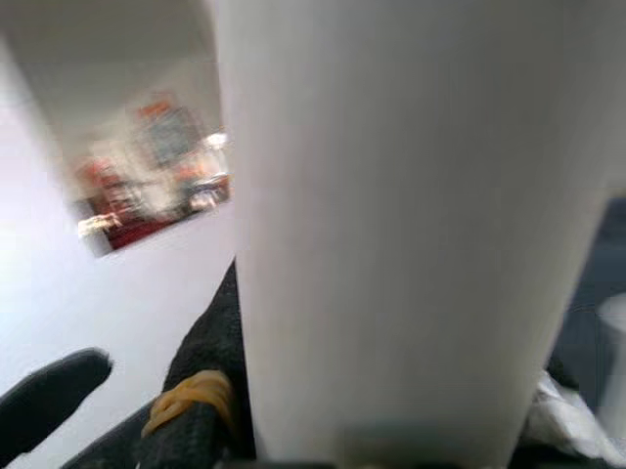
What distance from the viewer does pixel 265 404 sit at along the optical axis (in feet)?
0.21

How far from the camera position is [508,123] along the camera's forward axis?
0.04 metres

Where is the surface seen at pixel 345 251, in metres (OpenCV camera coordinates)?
(0.004, 0.003, 0.051)

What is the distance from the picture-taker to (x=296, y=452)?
65 millimetres

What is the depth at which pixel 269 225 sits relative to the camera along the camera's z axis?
2.18 inches

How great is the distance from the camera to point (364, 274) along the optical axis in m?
0.05

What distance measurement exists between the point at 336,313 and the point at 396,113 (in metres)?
0.03

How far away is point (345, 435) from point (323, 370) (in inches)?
0.47

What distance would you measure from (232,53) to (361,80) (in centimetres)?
1.9

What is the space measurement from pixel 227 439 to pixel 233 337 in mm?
16

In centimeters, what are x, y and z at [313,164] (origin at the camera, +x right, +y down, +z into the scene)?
(0.0, -0.8, 4.9)

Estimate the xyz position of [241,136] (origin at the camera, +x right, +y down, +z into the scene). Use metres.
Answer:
(-0.010, -0.013, 0.055)

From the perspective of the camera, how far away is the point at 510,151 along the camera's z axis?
1.81 inches

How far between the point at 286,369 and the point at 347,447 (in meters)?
0.02

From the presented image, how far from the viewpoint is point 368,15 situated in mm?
43

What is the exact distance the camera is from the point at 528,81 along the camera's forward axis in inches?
1.75

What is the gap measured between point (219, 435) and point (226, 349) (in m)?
0.01

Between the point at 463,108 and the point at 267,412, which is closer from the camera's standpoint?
the point at 463,108

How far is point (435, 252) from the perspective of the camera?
0.163ft
